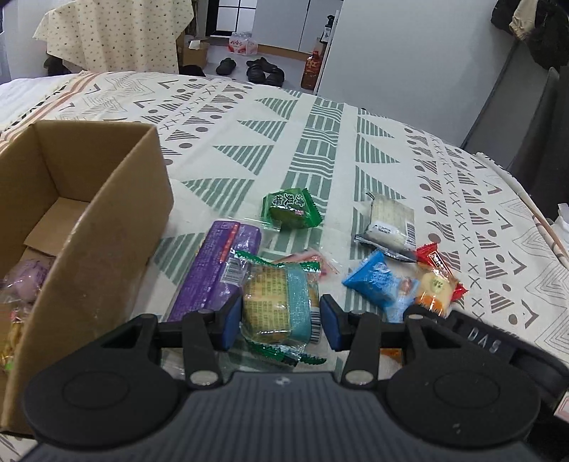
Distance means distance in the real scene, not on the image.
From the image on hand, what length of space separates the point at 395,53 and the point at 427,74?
0.198 meters

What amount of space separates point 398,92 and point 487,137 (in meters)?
0.540

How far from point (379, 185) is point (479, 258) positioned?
0.159 meters

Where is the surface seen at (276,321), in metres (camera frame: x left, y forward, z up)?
(0.003, 0.131, -0.043)

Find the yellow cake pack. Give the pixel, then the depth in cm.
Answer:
[279,302], 13.7 cm

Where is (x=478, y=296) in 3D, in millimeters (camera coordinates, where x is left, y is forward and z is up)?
(-216, 225, -65)

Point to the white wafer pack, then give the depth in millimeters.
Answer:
[389, 220], 240 millimeters

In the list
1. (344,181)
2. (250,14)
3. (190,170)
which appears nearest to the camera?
(190,170)

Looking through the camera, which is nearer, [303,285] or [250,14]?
[303,285]

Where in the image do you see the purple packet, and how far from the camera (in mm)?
[217, 266], 172 mm

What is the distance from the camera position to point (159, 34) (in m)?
0.566

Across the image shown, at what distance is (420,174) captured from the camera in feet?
1.117

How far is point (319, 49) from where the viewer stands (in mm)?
1449

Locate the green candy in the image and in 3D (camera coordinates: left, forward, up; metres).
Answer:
(290,209), at (-0.007, 0.222, 0.023)

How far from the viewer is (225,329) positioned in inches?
3.85

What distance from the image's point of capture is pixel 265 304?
136 millimetres

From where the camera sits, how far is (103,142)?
0.513 ft

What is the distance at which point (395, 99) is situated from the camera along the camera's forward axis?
1.195 metres

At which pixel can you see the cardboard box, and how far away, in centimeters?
(107,220), 11.5 centimeters

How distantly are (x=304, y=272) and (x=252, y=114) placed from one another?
1.026 feet

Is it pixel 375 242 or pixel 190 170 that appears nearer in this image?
pixel 375 242

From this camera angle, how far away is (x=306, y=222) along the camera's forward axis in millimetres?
225

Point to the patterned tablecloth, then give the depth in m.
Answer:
(320, 142), 0.350 m
